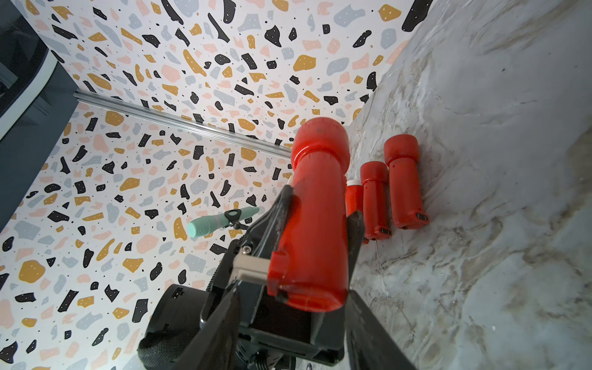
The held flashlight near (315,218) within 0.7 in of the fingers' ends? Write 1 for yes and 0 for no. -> 0
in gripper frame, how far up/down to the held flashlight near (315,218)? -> up 1.1 in
